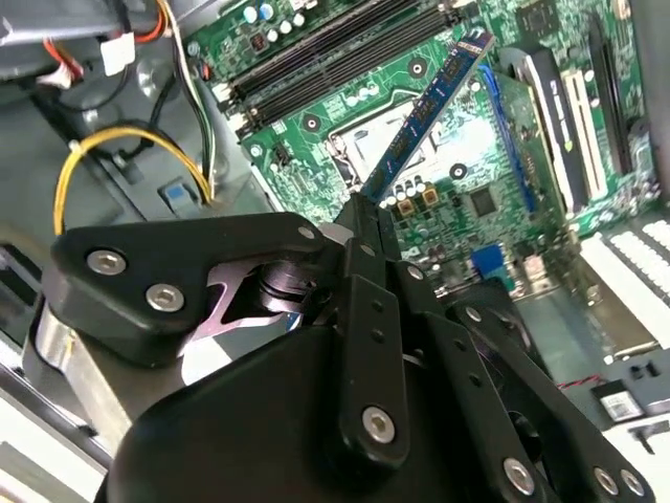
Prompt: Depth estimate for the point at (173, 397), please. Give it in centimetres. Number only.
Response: 6.1

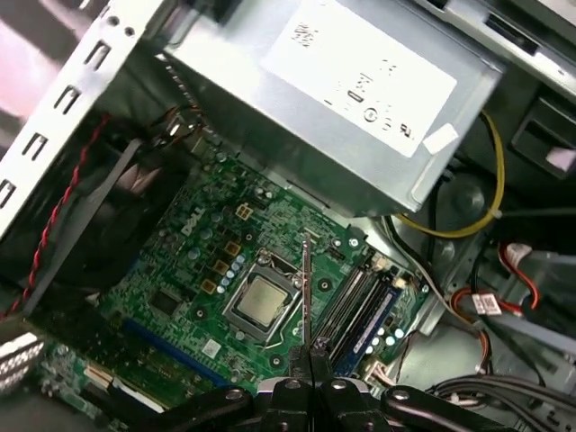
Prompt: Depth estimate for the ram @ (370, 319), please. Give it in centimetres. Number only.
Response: 29.0

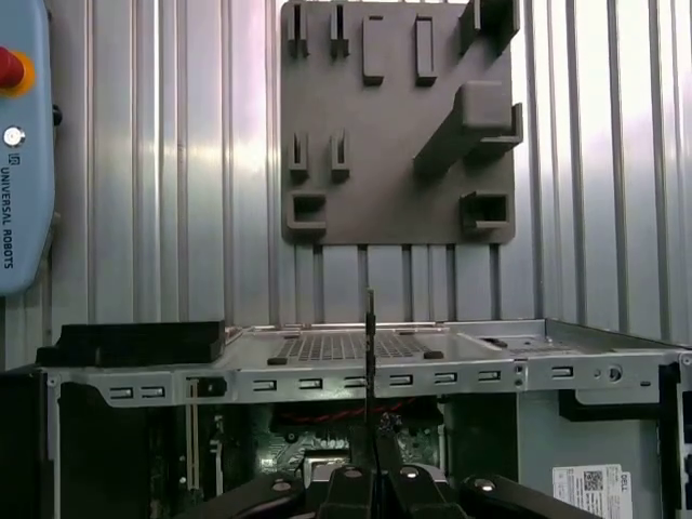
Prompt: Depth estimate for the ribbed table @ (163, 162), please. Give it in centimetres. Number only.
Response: 37.7

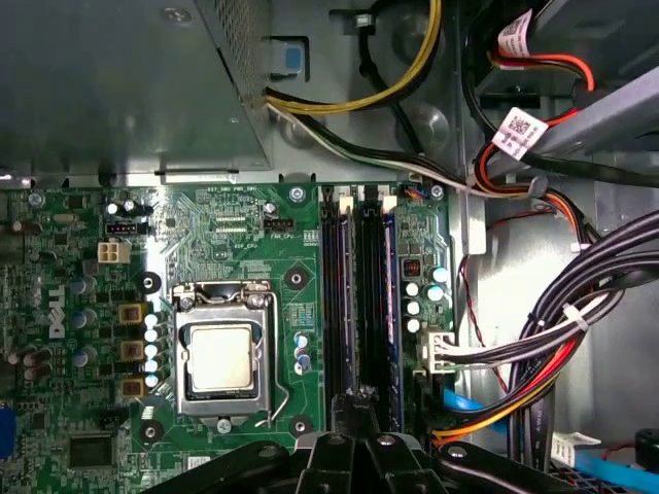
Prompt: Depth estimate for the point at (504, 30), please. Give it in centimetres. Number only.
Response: 16.5

